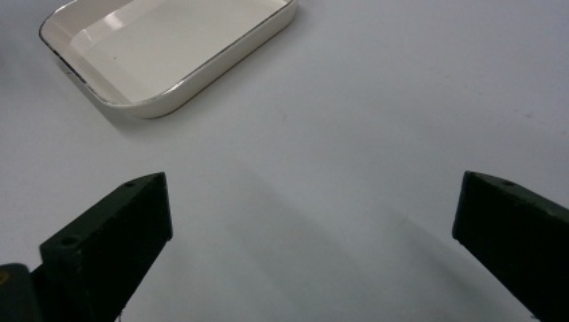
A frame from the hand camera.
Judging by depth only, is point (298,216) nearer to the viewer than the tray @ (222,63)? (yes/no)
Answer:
Yes
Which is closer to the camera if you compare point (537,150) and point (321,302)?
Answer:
Point (321,302)
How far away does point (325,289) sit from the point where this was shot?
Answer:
10.8 cm
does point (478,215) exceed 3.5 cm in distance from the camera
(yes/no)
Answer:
Yes
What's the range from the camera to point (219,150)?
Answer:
15.0 cm
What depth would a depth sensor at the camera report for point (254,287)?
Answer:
11.1 cm
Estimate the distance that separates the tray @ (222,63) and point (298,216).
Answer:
10.1 cm
